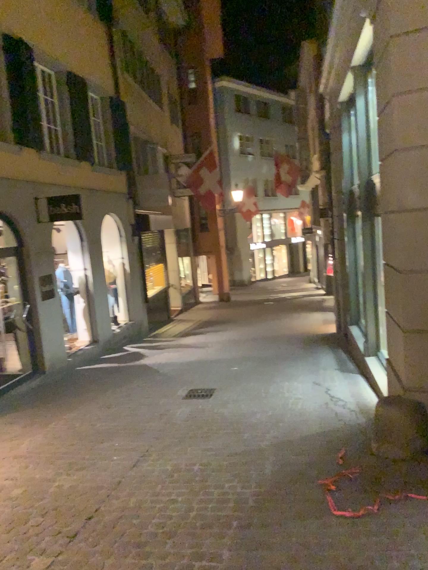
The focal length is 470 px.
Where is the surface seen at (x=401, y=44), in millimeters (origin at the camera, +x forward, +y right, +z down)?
(3455, 1372, -1710)

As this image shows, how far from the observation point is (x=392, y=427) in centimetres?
364

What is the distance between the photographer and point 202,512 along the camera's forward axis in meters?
3.14

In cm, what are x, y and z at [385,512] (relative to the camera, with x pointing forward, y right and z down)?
(287, 105, 142)

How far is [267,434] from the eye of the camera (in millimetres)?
4445

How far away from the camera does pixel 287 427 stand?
4.57m

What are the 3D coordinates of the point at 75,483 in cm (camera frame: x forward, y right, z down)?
(376, -109, 162)

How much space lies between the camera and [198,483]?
3572 mm

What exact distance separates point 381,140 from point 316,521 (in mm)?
2804

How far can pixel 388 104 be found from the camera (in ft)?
11.9

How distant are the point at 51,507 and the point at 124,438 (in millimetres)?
1277

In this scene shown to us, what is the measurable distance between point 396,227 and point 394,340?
897 mm

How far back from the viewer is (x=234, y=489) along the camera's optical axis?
11.2 ft

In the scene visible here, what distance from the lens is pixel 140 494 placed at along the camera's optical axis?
3480 mm

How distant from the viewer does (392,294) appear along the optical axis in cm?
371
